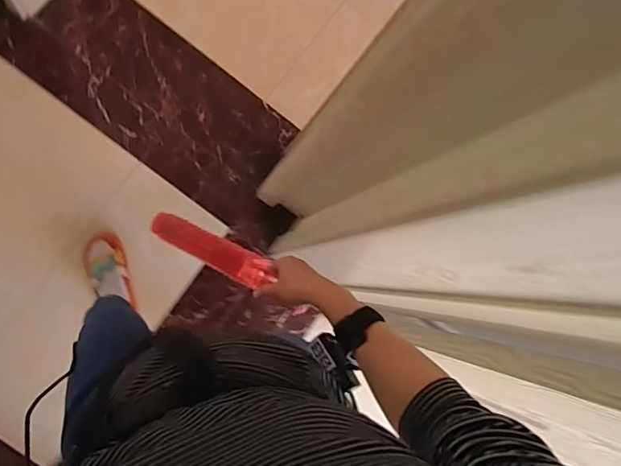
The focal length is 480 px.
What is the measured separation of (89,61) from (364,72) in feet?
3.72

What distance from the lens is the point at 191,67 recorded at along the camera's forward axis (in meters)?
1.46

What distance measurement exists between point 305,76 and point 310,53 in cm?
8.3

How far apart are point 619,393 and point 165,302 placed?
1156mm

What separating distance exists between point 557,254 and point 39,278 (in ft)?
4.50

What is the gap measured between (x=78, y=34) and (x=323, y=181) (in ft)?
3.16

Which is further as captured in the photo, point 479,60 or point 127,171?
point 127,171

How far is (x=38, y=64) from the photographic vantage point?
1362 millimetres

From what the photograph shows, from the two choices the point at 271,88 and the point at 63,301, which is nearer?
the point at 63,301

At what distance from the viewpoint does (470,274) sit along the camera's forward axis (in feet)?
1.87

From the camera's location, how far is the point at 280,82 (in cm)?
152.5

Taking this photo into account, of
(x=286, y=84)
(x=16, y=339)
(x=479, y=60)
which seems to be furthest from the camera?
(x=286, y=84)

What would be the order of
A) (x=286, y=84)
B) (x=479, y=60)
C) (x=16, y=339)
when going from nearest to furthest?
(x=479, y=60) < (x=16, y=339) < (x=286, y=84)

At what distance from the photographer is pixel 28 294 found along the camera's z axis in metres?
1.34

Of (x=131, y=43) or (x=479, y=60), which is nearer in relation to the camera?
(x=479, y=60)

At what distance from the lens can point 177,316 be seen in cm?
139.6

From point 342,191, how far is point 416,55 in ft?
1.71

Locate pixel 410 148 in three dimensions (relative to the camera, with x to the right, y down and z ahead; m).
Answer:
(0.141, -0.120, 0.699)

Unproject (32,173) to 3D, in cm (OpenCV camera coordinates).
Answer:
(-82.3, -17.6, 136.0)

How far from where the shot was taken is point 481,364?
68.9 cm

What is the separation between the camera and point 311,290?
1.893 feet

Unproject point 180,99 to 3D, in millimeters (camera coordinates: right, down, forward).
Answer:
(-400, -410, 1448)

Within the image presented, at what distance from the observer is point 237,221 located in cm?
145.8
